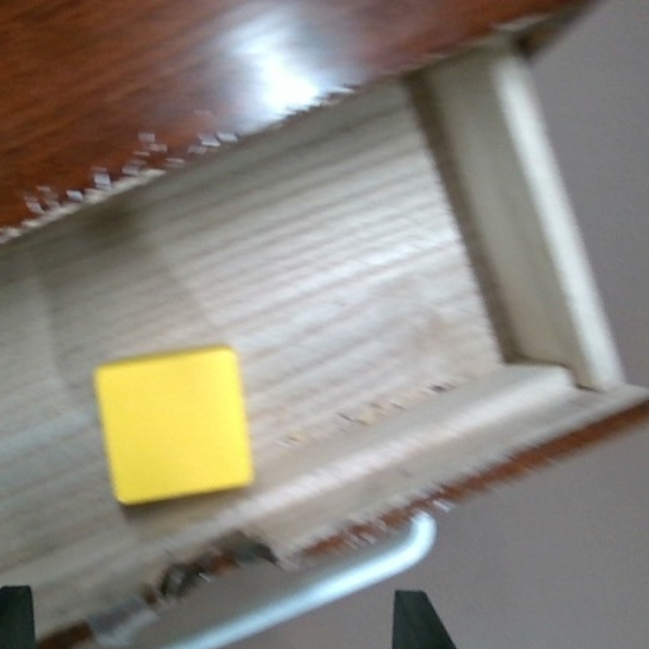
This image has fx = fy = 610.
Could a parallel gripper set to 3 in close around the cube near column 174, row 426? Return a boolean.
true
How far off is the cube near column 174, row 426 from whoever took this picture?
roughly 0.218 m
